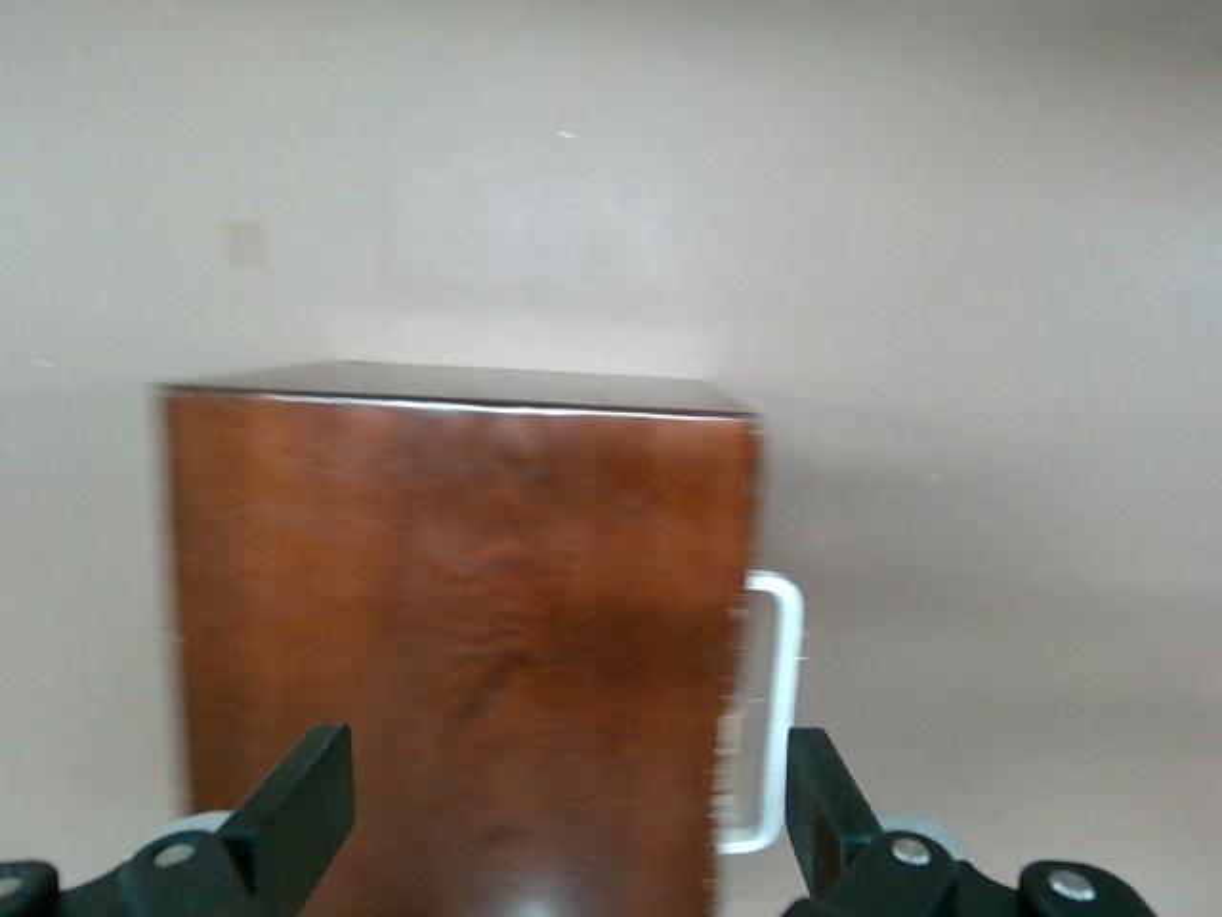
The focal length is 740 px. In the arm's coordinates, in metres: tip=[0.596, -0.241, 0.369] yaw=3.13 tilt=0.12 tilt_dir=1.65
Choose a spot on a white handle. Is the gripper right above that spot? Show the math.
White handle: pixel (787, 660)
Where the gripper would land: (589, 528)
Gap right in the picture: about 0.116 m
Gap up in the picture: about -0.121 m
Picture right, in the arm's axes = (cos(yaw), sin(yaw)) = (cos(3.13), sin(3.13)) = (-1.000, 0.012)
Picture up, in the arm's axes = (-sin(yaw), cos(yaw)) = (-0.012, -1.000)
Move = gap right * picture right + gap up * picture up = 0.116 * (-1.000, 0.012) + (-0.121) * (-0.012, -1.000) = (-0.115, 0.122) m
New position = tip + move = (0.596, -0.241) + (-0.115, 0.122) = (0.481, -0.119) m
Distance to move = sqrt((-0.115)^2 + 0.122^2) = 0.168 m
Lined up (within 0.02 m)? 0.168 >= 0.02, so no
